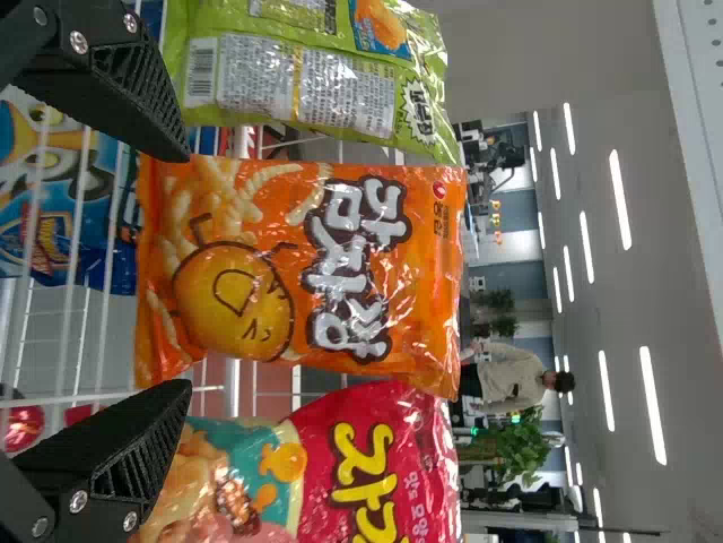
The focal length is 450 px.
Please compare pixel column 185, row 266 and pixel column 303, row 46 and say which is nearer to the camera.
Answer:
That would be pixel column 185, row 266.
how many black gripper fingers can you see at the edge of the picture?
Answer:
there are two black gripper fingers.
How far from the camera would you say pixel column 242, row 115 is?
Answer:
Around 32.5 centimetres.
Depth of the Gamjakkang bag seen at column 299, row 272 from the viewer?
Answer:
I'd say 27.9 centimetres.
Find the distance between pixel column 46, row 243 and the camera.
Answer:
Somewhere near 33.4 centimetres.
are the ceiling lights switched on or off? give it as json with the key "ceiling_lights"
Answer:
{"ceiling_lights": "on"}
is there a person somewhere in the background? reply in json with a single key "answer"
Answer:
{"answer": "yes"}
